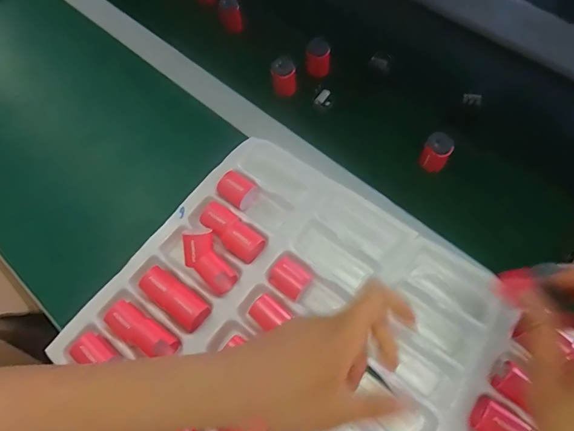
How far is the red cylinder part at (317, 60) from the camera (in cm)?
53.7
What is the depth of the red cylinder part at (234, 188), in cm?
44.5
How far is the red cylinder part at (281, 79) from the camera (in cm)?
52.0
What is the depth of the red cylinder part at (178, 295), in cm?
39.1
